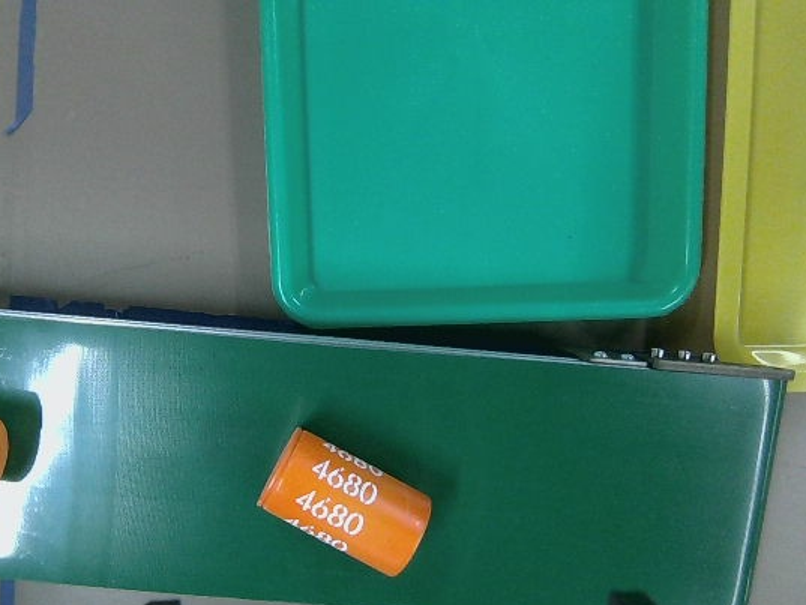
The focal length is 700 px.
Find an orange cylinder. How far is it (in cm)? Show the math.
Pixel: (321, 488)
Opposite edges: (277, 466), (418, 541)
Size in pixels = sqrt((418 - 277)^2 + (541 - 466)^2) = 160 px
True size: about 8.4 cm
Distance = focal length * true size / size in pixels = 700 * 8.4 / 160 = 36.8 cm
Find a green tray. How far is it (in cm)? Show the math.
Pixel: (481, 161)
Opposite edges: (267, 163), (701, 163)
Size in pixels = 701 - 267 = 434 px
True size: about 24.9 cm
Distance = focal length * true size / size in pixels = 700 * 24.9 / 434 = 40.2 cm
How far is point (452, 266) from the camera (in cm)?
43.1
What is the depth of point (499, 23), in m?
0.411
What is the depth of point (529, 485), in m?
0.386
